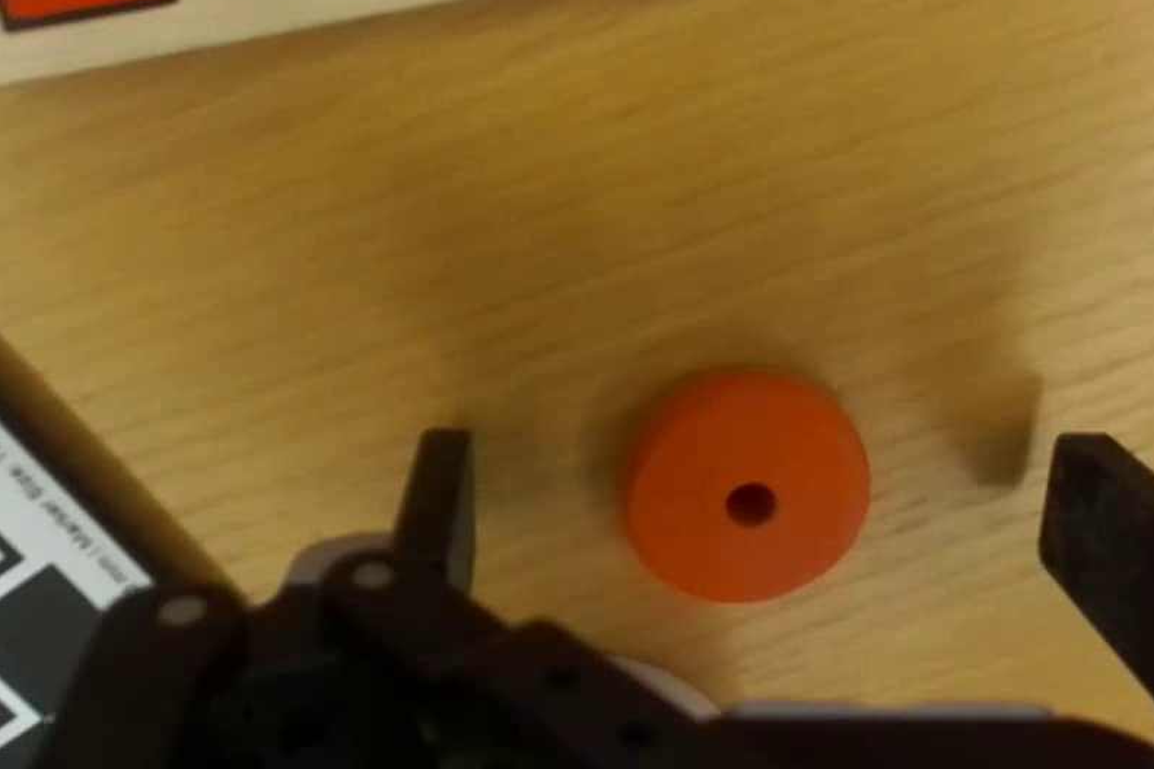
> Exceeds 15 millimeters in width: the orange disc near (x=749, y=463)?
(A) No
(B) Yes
B
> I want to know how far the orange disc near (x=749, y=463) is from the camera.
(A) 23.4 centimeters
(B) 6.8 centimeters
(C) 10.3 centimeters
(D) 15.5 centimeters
D
